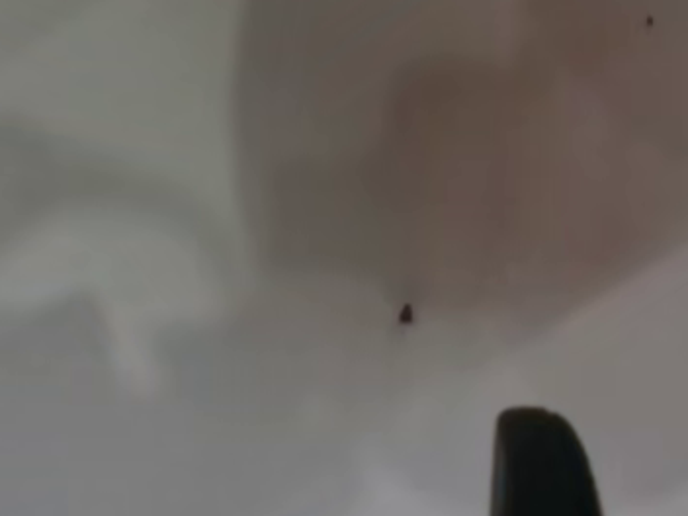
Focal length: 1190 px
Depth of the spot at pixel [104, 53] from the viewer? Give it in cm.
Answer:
25.4
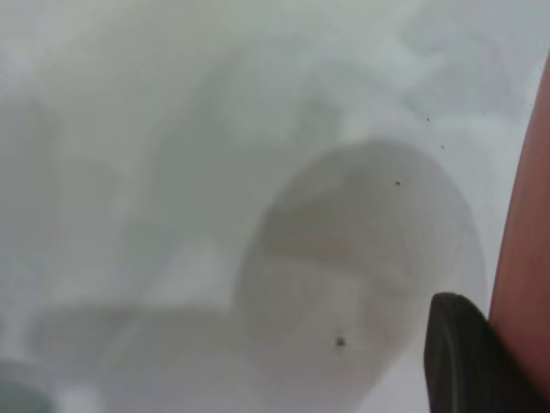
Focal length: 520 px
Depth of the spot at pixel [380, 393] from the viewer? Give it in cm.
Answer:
29.2
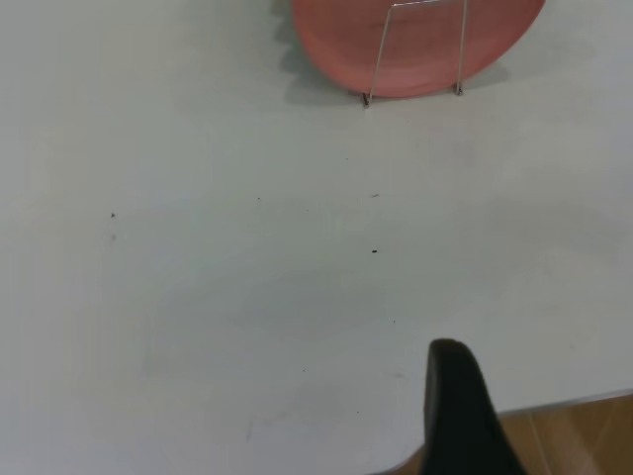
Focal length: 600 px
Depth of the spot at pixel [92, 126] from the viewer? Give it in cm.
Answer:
53.3
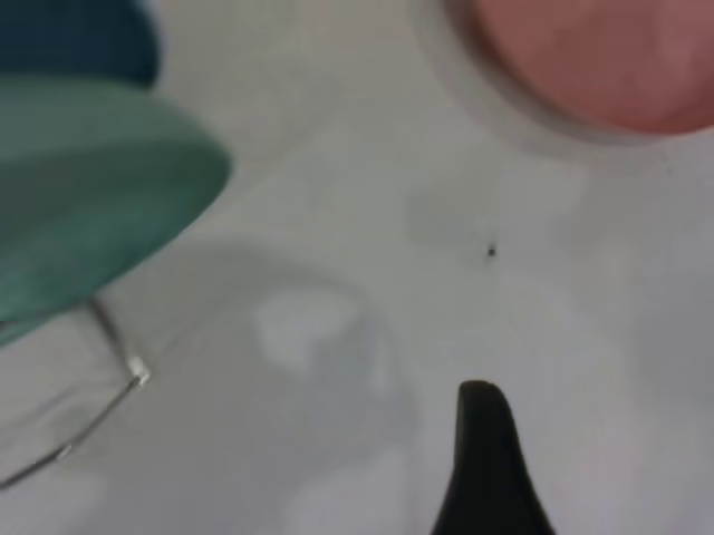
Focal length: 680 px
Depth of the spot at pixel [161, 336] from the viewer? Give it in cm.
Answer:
28.9
